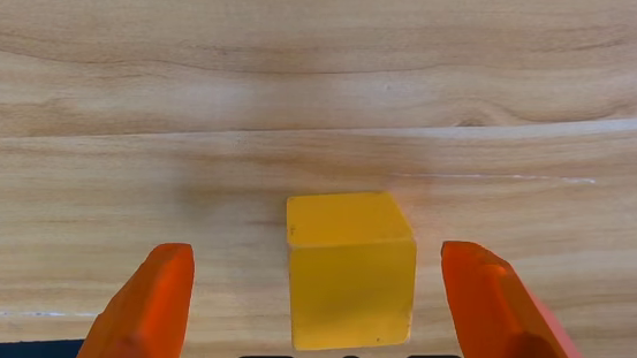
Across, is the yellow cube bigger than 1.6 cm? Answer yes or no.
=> yes
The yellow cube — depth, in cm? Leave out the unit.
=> 13.2
